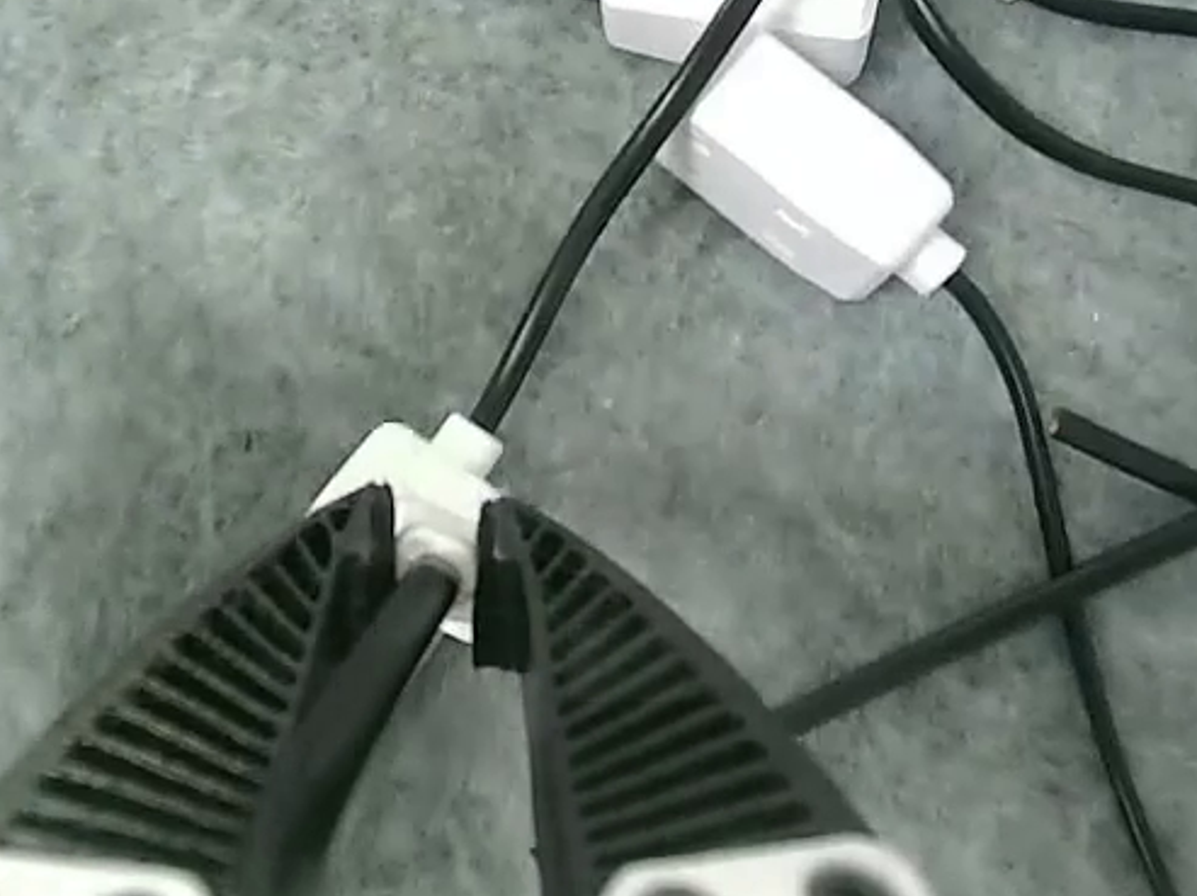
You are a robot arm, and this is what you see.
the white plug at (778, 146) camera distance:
182mm.
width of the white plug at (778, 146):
30mm.
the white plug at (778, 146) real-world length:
51mm.
